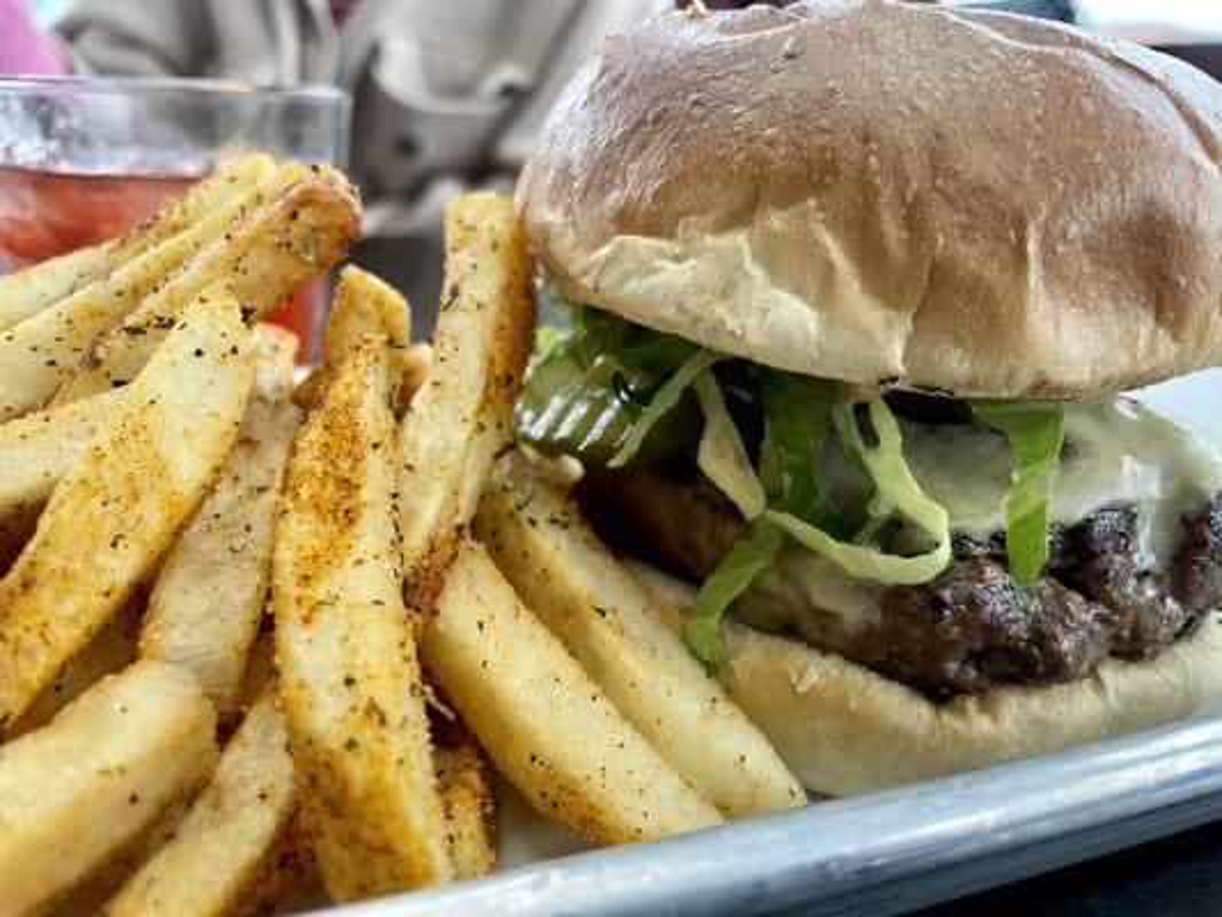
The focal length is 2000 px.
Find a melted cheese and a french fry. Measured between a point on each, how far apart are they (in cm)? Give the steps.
Melted cheese: pixel (982, 480), depth ≈ 32.3 cm
French fry: pixel (356, 645), depth ≈ 26.7 cm
Gap in the image plane ≈ 9.6 cm
Depth gap = 32.3 − 26.7 = 5.6 cm
Total distance = √(gap in the image plane² + depth gap²) = √(9.6² + 5.6²) = 11.1 cm
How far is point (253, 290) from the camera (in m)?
0.32
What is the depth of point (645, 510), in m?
0.35
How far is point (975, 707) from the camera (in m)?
0.32
